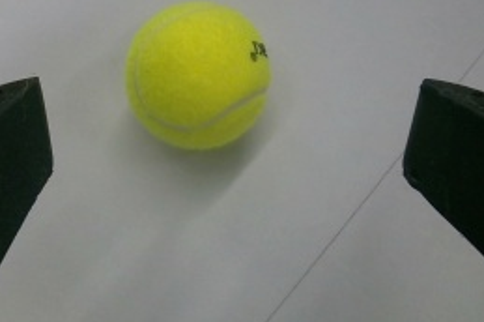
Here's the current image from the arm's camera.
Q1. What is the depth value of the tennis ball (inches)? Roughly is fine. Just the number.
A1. 6

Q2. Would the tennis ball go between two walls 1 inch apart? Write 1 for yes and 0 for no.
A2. 0

